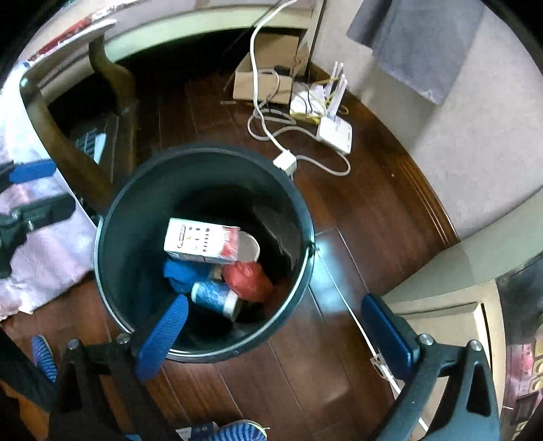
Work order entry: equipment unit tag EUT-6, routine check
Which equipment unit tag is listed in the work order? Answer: Tag EUT-6
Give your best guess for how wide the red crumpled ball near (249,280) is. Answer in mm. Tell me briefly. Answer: The red crumpled ball near (249,280) is roughly 56 millimeters across.
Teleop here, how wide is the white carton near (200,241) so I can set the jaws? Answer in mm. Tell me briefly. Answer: The physical width of the white carton near (200,241) comes out to 65 millimeters.
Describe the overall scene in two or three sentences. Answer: A dark round container holding a few small items stands on a glossy wooden floor, with gripper parts in black and blue reaching in from the edges. Behind it, white cables run across the floor near a cardboard box and a pale wall. Part of a curved wooden piece of furniture is visible at the upper left.
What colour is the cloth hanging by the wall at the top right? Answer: The hanging cloth is grey.
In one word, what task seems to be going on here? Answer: Tidying
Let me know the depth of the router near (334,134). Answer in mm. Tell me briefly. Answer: In camera coordinates, the router near (334,134) has a depth of 551 millimeters.
